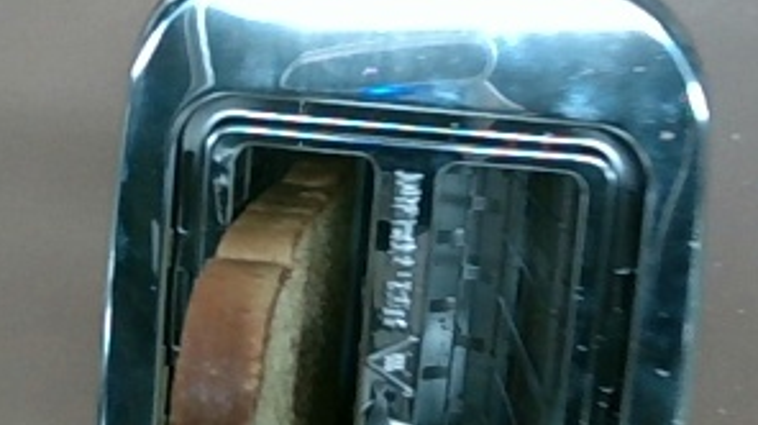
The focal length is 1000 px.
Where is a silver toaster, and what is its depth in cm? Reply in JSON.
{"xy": [508, 90], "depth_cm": 24.5}
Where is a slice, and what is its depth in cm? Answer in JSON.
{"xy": [252, 395], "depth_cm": 21.1}
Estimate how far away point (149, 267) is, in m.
0.257
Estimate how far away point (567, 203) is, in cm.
25.5
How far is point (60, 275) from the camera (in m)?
0.451
